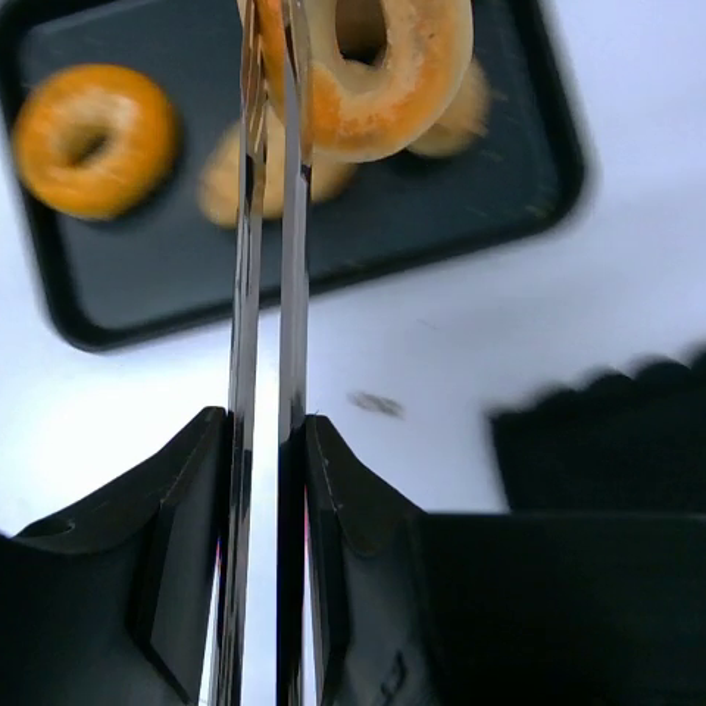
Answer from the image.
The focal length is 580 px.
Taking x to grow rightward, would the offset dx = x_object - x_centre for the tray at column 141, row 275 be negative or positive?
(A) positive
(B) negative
(B) negative

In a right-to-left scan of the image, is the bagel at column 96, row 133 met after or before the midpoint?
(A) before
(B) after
(B) after

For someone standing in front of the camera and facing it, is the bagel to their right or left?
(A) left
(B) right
(B) right

